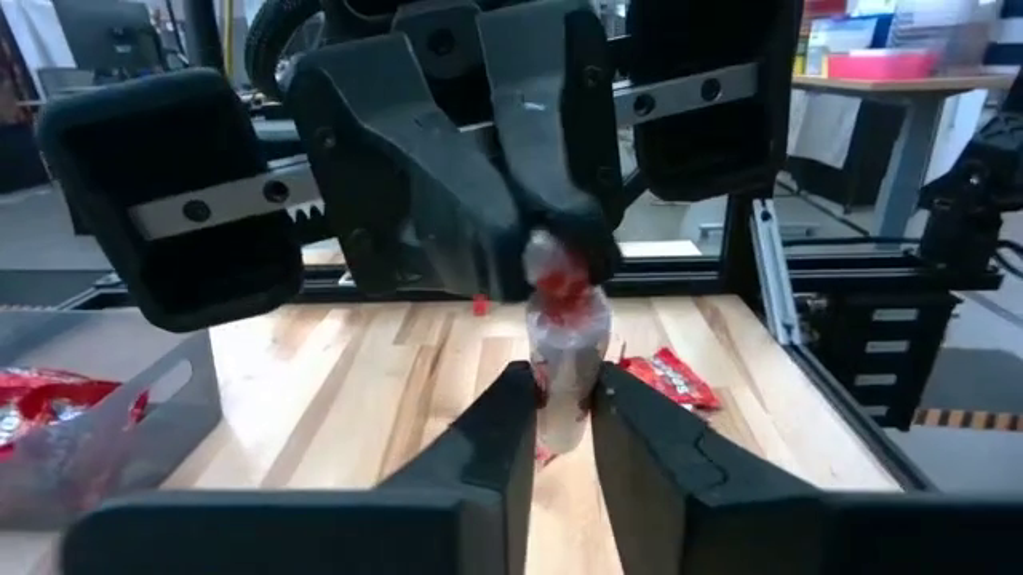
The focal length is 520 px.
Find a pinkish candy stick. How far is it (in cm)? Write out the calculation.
Position in the image: (569, 345)
Opposite edges: (530, 349), (607, 347)
Apparent size = sqrt((607 - 530)**2 + (349 - 347)**2) = 77 px
Physical size ~ 1.3 cm
Depth = focal length * physical size / apparent size = 520 * 1.3 / 77 = 8.8 cm
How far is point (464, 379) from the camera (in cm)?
43.8
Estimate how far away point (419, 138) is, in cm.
9.6
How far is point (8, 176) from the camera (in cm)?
424.4
